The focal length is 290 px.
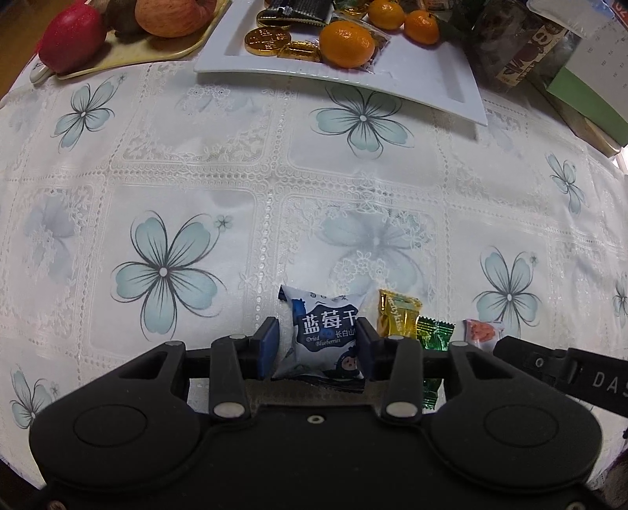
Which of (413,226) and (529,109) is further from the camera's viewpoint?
(529,109)

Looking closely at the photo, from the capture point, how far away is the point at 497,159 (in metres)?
0.223

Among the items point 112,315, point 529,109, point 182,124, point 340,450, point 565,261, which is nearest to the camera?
point 340,450

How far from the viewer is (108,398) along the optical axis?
0.173 ft

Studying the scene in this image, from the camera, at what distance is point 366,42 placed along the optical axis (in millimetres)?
175

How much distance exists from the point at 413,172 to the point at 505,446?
0.194 m

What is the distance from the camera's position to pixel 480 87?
24.0cm

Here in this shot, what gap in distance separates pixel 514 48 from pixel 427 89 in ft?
0.390

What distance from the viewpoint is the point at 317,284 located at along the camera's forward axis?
0.584 ft

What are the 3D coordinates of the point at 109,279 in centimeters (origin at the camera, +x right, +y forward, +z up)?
(-13.8, 15.9, -1.6)

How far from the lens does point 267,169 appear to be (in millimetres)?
188

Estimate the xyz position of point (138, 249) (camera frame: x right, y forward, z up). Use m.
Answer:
(-0.117, 0.166, 0.004)

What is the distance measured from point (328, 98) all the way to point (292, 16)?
0.332ft

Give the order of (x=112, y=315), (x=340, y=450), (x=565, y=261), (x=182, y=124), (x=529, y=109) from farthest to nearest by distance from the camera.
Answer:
1. (x=529, y=109)
2. (x=565, y=261)
3. (x=182, y=124)
4. (x=112, y=315)
5. (x=340, y=450)

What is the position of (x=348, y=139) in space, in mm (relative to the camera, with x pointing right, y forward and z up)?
(23, 202, 86)

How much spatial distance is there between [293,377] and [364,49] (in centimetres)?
22.3

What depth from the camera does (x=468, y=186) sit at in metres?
0.210

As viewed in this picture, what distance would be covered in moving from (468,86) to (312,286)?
9.12 inches

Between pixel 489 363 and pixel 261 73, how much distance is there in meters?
0.244

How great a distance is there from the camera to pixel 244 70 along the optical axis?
0.184 meters

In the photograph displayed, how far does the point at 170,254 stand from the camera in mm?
169

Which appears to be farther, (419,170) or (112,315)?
(419,170)

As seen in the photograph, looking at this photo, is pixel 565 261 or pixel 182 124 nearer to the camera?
pixel 182 124
